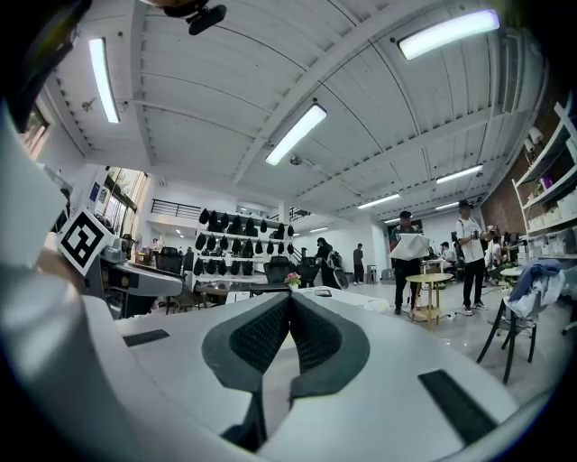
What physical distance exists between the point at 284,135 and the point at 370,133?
1.405 metres

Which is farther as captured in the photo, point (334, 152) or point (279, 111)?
point (334, 152)

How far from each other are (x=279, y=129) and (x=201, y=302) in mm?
2765

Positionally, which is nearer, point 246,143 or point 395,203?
point 246,143

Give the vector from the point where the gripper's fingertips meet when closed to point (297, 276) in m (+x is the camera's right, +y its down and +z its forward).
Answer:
(0.070, 0.308, 0.841)

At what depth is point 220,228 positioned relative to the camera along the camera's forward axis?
2392 millimetres

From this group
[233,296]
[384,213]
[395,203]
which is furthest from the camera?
[384,213]

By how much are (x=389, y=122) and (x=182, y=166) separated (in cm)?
404.8

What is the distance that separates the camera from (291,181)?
133.19 inches

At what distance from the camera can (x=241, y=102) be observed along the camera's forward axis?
53.73 inches

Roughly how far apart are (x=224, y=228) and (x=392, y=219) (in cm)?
567.8

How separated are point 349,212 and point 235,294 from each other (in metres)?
4.739

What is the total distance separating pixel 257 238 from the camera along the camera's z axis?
265.8 cm

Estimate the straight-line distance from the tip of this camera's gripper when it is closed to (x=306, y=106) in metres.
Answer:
2.119

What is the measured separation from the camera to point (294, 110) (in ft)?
4.965

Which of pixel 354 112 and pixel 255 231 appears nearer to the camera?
pixel 354 112

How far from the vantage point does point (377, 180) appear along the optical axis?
3.058 metres

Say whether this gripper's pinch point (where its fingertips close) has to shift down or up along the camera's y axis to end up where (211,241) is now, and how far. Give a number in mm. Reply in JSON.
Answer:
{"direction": "down", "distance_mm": 202}

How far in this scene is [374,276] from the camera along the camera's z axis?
4.281 metres

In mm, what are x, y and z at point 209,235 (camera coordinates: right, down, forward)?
(-1373, 166, 2163)

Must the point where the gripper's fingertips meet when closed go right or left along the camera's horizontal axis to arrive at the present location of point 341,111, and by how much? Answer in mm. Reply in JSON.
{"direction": "right", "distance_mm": 717}

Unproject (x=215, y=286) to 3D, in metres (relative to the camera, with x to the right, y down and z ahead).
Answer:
(-0.964, 0.792, 1.590)

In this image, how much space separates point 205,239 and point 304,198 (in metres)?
2.842

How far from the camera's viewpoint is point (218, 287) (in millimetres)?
1560

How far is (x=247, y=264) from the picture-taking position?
7.872 ft

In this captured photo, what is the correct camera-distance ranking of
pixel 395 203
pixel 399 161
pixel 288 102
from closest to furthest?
pixel 288 102
pixel 399 161
pixel 395 203

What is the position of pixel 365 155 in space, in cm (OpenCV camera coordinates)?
(148.1, -137.1, 227.7)
